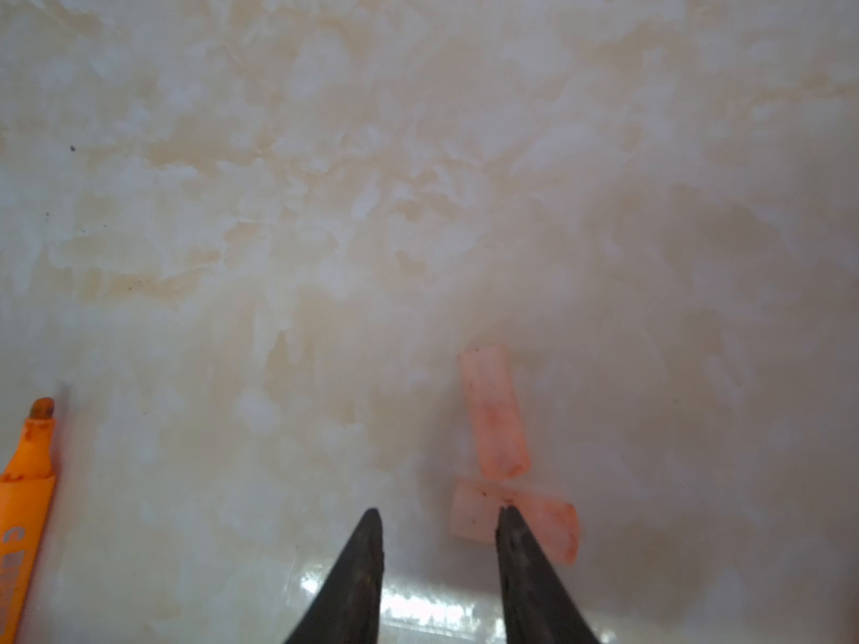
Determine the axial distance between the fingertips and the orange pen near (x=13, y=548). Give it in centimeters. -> 1.9
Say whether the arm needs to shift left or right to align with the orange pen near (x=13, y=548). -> left
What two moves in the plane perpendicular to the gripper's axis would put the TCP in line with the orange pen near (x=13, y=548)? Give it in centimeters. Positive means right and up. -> -14.6, -3.4
